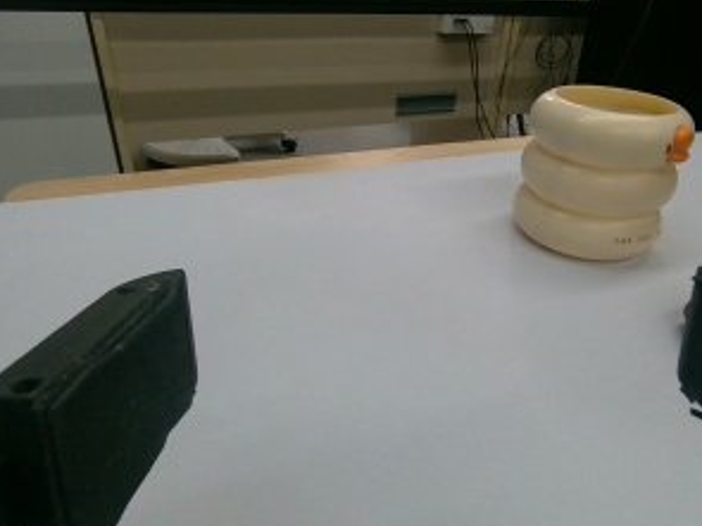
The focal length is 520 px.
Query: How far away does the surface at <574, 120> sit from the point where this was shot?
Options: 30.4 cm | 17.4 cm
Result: 30.4 cm
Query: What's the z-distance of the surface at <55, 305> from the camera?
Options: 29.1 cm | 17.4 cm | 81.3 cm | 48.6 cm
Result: 29.1 cm
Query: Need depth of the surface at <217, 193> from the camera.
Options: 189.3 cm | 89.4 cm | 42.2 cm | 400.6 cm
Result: 42.2 cm
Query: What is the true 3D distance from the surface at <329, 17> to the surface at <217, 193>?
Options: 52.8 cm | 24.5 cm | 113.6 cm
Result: 113.6 cm
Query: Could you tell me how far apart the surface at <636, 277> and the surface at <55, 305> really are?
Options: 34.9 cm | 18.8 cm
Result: 34.9 cm
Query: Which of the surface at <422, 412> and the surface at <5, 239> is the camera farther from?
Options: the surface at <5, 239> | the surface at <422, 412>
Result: the surface at <5, 239>
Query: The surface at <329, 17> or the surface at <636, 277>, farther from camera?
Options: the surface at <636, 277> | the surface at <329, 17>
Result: the surface at <329, 17>
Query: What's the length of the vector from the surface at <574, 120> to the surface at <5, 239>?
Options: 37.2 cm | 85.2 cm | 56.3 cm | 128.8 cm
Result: 37.2 cm
